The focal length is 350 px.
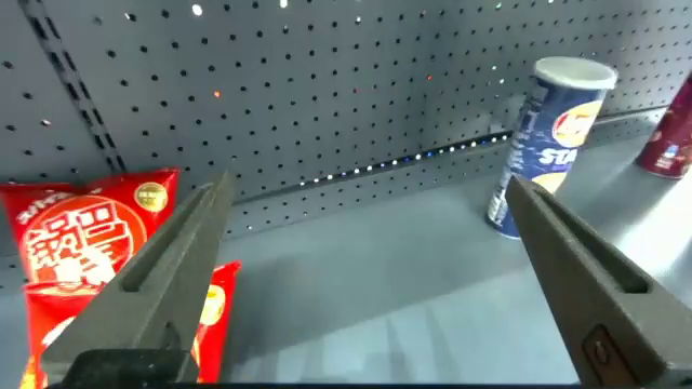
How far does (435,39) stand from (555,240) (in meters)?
0.348

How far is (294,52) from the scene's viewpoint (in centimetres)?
34.0

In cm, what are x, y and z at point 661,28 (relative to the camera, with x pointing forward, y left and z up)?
(50.3, -45.5, 24.8)

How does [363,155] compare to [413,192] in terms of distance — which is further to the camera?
[413,192]

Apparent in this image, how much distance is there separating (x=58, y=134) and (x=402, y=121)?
1.144 feet

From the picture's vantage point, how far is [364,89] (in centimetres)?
39.2

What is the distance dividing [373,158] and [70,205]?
31.7 centimetres

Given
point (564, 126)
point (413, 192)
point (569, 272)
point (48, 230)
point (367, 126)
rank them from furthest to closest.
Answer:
point (413, 192)
point (367, 126)
point (564, 126)
point (48, 230)
point (569, 272)

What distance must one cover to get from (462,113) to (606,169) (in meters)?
0.284

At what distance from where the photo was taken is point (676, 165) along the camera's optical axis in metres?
0.521

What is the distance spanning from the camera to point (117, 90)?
0.305 m

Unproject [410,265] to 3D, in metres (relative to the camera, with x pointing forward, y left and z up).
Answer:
(0.409, -0.078, -0.073)

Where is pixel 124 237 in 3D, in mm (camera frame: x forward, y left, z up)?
(300, 184, -30)

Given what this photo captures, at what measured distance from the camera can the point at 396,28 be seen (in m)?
0.362

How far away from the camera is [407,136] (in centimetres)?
45.6

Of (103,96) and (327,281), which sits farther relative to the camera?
(327,281)

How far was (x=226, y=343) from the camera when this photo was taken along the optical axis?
1.109 feet

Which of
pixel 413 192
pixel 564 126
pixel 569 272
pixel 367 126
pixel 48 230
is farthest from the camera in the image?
pixel 413 192

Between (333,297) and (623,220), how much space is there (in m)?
0.401

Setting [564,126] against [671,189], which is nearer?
[564,126]

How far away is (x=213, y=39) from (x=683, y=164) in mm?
655

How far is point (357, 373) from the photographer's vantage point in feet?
1.031

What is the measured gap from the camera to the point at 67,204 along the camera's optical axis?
30.0 centimetres
